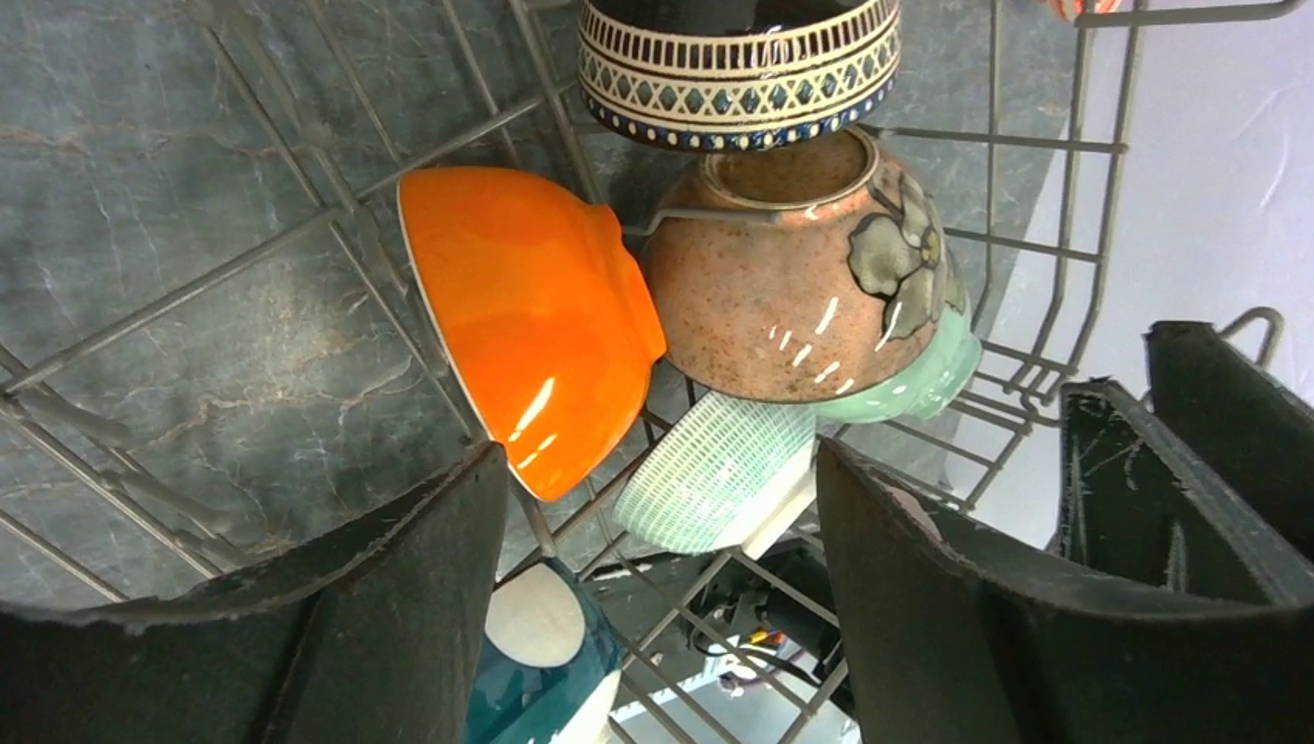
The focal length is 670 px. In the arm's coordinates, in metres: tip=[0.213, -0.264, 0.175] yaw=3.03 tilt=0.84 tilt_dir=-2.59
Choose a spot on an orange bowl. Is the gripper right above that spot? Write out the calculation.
Orange bowl: at (527, 270)
Where the gripper would land: (538, 387)
Error right in the image ≈ 0.007 m
Error up in the image ≈ 0.030 m
Image right, in the arm's axes = (cos(yaw), sin(yaw)) = (cos(3.03), sin(3.03)) = (-0.994, 0.111)
Image up, in the arm's axes = (-sin(yaw), cos(yaw)) = (-0.111, -0.994)
Move = error right * image right + error up * image up = 0.007 * (-0.994, 0.111) + 0.030 * (-0.111, -0.994) = (-0.010, -0.029) m
Goal = tip + move = (0.213, -0.264) + (-0.010, -0.029) = (0.203, -0.293) m
Length of the move = sqrt((-0.010)^2 + (-0.029)^2) = 0.031 m
Lined up (within 0.02 m)? 0.031 >= 0.02, so no
